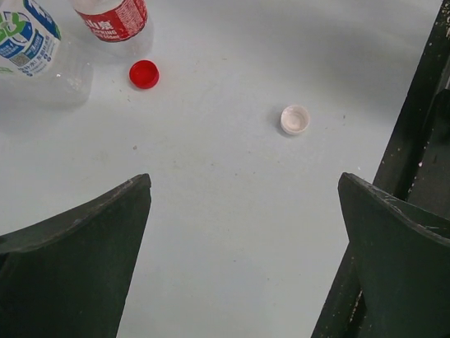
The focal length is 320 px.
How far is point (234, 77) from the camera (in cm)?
37.4
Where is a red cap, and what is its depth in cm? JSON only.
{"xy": [144, 74], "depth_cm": 36.4}
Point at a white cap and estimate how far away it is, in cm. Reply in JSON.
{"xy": [294, 117], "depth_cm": 35.7}
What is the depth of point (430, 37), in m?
0.40
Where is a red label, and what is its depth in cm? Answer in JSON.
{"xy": [122, 22], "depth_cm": 31.0}
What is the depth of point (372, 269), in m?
0.11
